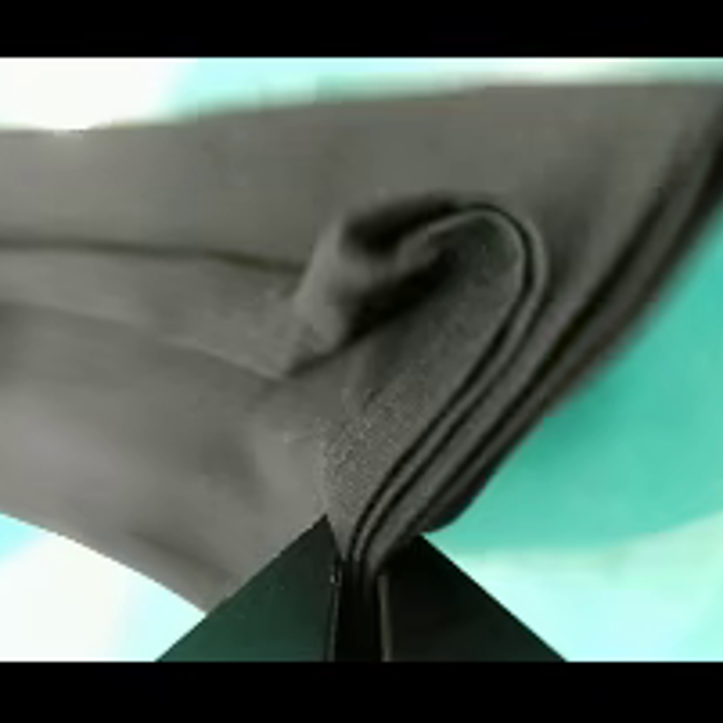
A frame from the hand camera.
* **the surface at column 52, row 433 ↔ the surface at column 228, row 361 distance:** 7 centimeters
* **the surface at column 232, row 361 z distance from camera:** 23 centimeters
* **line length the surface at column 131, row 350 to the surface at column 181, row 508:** 5 centimeters
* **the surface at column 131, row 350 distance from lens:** 25 centimeters
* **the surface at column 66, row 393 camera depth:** 26 centimeters
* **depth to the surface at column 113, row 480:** 26 centimeters
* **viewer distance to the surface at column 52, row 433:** 26 centimeters
